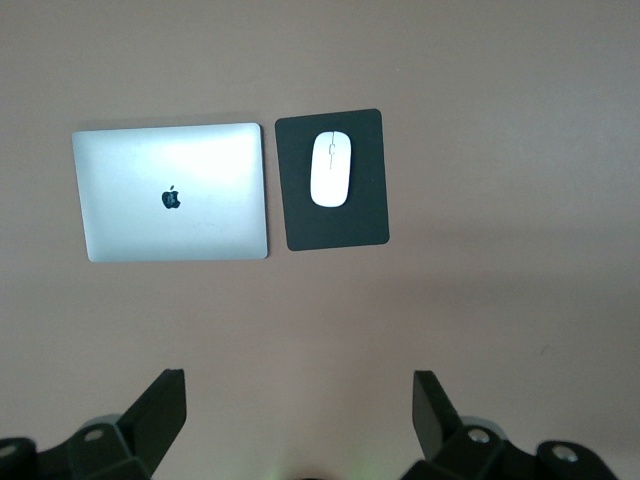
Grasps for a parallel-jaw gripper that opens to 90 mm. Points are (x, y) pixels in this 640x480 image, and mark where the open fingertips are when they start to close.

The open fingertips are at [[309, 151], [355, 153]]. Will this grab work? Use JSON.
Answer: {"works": true}

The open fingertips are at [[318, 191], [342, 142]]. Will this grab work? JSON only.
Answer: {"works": false, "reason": "too_narrow"}

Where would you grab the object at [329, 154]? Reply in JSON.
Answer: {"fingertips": [[305, 167], [356, 171]]}

